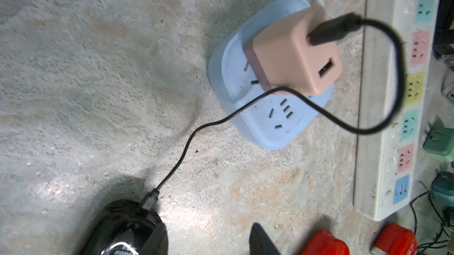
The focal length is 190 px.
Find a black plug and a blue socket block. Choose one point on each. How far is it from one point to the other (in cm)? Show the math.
Black plug: at (332, 29), depth ≈ 8.2 cm
Blue socket block: at (402, 182), depth ≈ 24.8 cm
Difference in the image plane ≈ 23.4 cm
Depth difference = 24.8 - 8.2 = 16.6 cm
Distance = √(difference in the image plane² + depth difference²) = √(23.4² + 16.6²) = 28.7 cm
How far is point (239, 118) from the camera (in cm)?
14.8
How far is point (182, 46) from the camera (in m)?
0.14
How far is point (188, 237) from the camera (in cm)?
17.5
